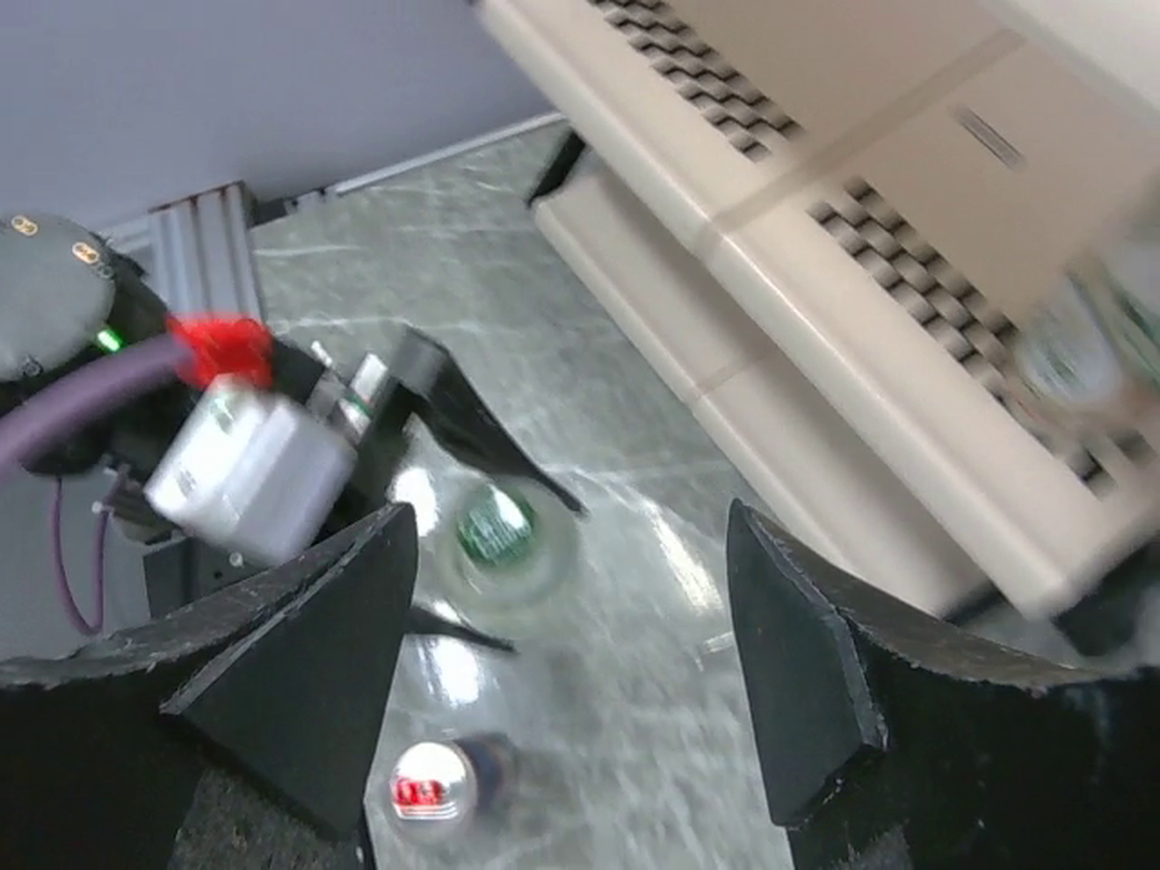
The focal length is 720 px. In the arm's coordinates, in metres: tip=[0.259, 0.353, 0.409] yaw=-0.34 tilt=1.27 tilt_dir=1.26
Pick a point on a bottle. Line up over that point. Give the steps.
Bottle: pixel (1081, 372)
Where the gripper would land: (632, 666)
Error right in the image ≈ 0.181 m
Error up in the image ≈ 0.084 m
Image right, in the arm's axes = (cos(yaw), sin(yaw)) = (cos(-0.34), sin(-0.34)) = (0.943, -0.333)
Image up, in the arm's axes = (-sin(yaw), cos(yaw)) = (0.333, 0.943)
Move = error right × image right + error up × image up = 0.181 × (0.943, -0.333) + 0.084 × (0.333, 0.943) = (0.199, 0.019) m
Goal = tip + move = (0.259, 0.353) + (0.199, 0.019) = (0.458, 0.372) m
Length of the move = √(0.199² + 0.019²) = 0.200 m
Lined up before moving (within 0.02 m)? 0.200 ≥ 0.02, so no
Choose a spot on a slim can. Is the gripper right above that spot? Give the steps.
Slim can: pixel (448, 783)
Where the gripper would land: (632, 666)
Error right in the image ≈ -0.093 m
Error up in the image ≈ -0.070 m
Image right, in the arm's axes = (cos(yaw), sin(yaw)) = (cos(-0.34), sin(-0.34)) = (0.943, -0.333)
Image up, in the arm's axes = (-sin(yaw), cos(yaw)) = (0.333, 0.943)
Move = error right × image right + error up × image up = -0.093 × (0.943, -0.333) + (-0.070) × (0.333, 0.943) = (-0.111, -0.035) m
Goal = tip + move = (0.259, 0.353) + (-0.111, -0.035) = (0.148, 0.318) m
Length of the move = √((-0.111)² + (-0.035)²) = 0.116 m
Lined up (within 0.02 m)? 0.116 ≥ 0.02, so no
